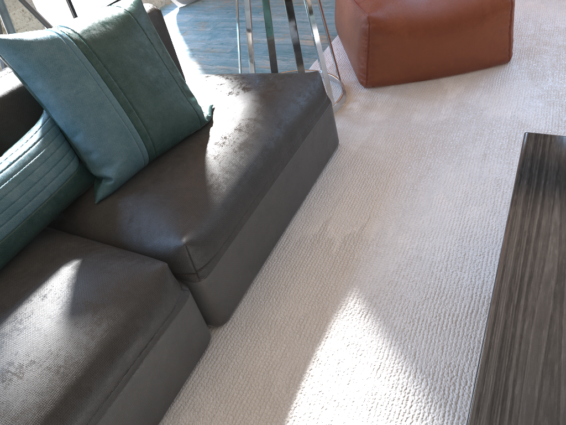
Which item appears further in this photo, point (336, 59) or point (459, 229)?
point (336, 59)

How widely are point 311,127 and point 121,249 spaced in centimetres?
85

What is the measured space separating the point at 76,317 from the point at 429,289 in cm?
98

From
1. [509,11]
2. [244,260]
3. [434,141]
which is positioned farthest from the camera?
[509,11]

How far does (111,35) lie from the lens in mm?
1444

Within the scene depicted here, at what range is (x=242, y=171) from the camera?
1.50 meters

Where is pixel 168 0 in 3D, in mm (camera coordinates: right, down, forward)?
(-948, -1760, 4071)

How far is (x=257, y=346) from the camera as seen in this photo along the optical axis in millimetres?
1423

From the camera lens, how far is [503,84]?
90.5 inches

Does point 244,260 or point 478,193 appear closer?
point 244,260

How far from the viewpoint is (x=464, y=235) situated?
5.30 ft

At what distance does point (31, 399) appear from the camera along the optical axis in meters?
0.99

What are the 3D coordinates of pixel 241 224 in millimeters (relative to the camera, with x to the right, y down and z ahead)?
(-125, 36, 1483)

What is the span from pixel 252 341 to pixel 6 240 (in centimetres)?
71

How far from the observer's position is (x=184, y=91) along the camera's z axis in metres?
1.59

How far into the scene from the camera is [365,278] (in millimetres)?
1541

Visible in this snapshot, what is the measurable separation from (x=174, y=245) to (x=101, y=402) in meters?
0.41

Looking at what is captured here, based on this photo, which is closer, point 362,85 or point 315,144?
point 315,144

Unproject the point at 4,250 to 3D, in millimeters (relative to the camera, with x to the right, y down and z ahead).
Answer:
(-704, 96, 1237)

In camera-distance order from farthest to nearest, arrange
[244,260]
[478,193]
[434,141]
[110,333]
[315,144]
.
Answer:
[434,141] → [315,144] → [478,193] → [244,260] → [110,333]

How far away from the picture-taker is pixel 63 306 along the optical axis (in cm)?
114

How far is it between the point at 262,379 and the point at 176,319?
292 millimetres

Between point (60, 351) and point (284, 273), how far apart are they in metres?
0.75
